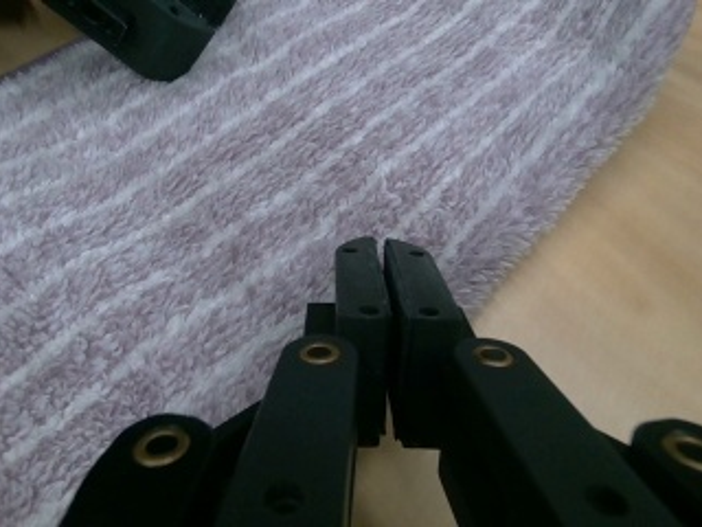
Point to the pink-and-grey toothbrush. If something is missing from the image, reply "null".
null
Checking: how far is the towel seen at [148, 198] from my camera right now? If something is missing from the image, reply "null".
112 millimeters
